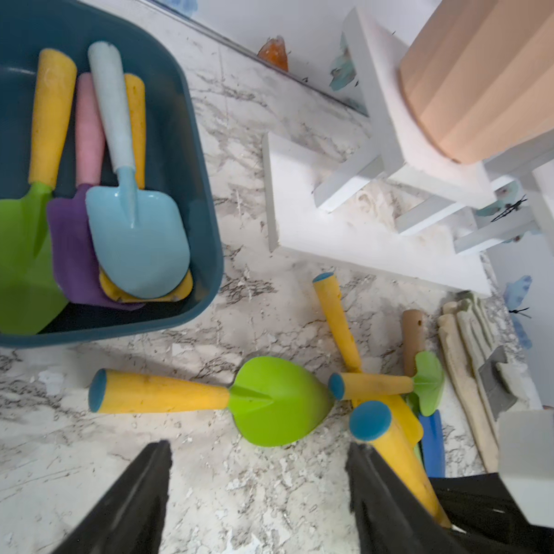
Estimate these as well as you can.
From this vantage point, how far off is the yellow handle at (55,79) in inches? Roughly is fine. 9
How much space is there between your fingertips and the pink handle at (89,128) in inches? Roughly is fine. 11
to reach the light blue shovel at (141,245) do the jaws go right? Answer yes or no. No
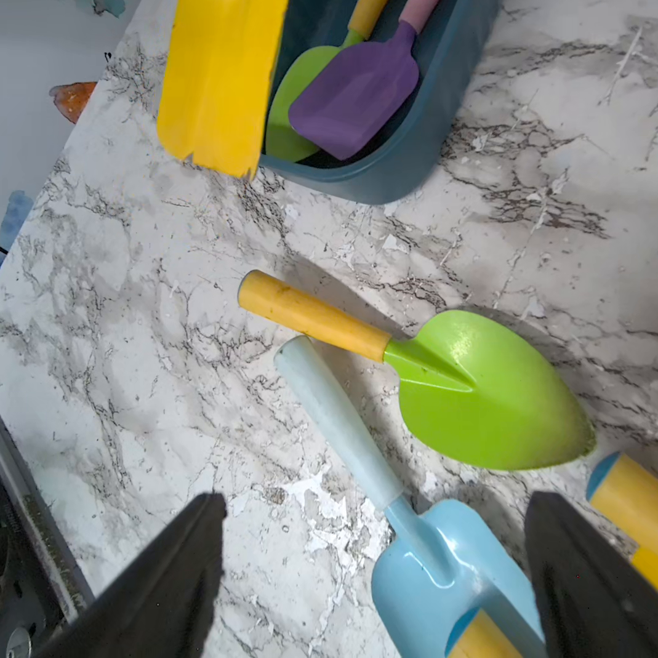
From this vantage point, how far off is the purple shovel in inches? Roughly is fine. 11
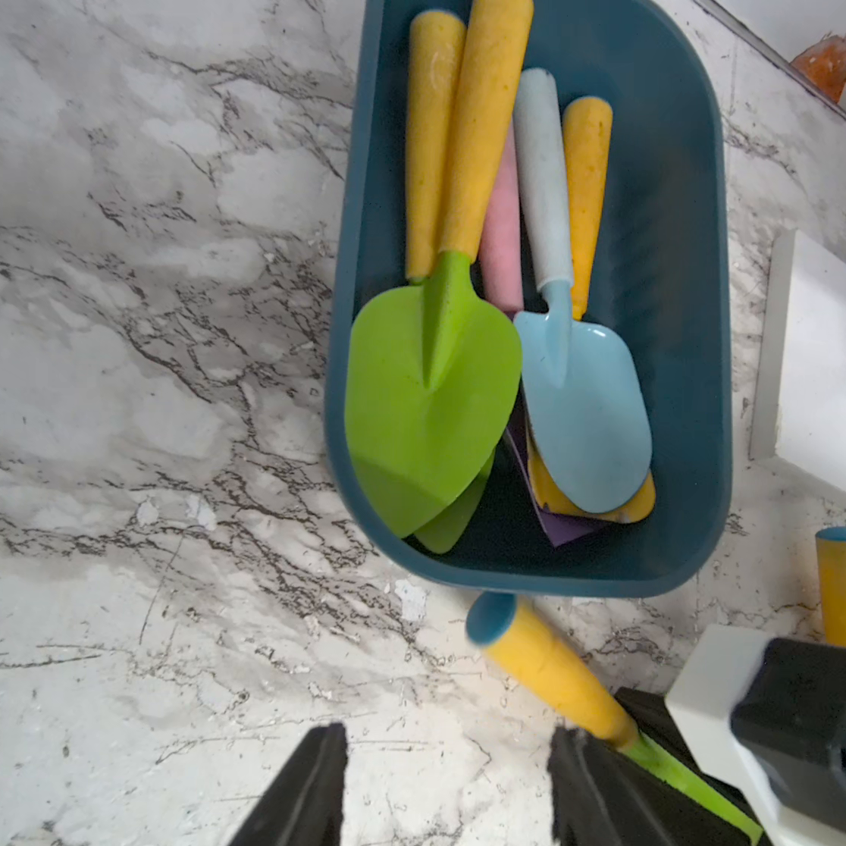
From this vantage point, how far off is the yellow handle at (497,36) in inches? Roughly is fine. 8
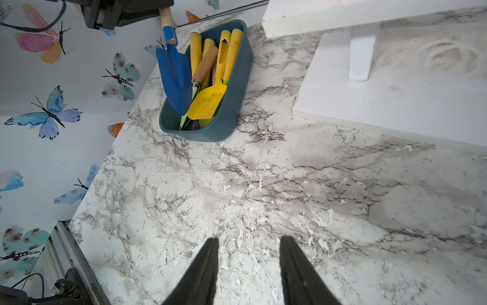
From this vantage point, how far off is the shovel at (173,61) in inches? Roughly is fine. 10
